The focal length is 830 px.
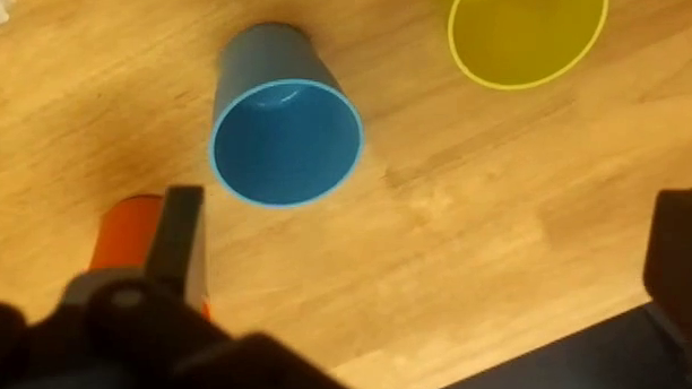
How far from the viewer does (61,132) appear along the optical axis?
0.47m

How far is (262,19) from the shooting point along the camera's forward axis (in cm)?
45.6

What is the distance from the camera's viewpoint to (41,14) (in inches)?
16.83

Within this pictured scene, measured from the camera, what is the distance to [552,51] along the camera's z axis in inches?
16.49

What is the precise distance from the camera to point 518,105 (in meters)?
0.53

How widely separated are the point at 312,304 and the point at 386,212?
0.09 metres

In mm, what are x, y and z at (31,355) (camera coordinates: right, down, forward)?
(-41, 21, 108)

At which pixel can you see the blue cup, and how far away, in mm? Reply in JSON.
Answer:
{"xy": [288, 147], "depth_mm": 458}

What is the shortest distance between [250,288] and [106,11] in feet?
0.75

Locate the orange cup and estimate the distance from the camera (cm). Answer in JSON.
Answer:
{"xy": [123, 235], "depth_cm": 47.5}

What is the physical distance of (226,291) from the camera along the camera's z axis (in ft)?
1.89

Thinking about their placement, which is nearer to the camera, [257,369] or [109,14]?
[257,369]

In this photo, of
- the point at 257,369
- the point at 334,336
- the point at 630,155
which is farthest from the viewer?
the point at 334,336

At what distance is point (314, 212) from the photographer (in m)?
0.55

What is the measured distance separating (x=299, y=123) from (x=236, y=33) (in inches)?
2.45

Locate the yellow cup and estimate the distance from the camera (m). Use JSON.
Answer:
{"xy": [528, 13], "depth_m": 0.439}

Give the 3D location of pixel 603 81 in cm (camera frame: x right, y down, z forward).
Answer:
(15.9, -7.1, 52.9)

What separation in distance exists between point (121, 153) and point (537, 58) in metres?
0.24

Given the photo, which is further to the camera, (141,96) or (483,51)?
(141,96)

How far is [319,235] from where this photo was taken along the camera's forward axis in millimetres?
562
